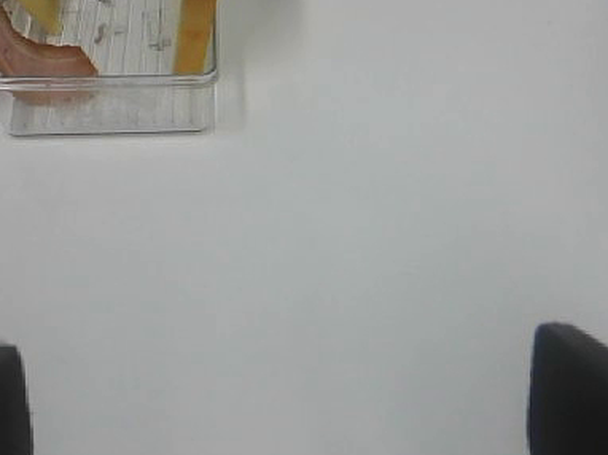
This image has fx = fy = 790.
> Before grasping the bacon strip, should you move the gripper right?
no
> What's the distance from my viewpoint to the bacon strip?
44.7 cm
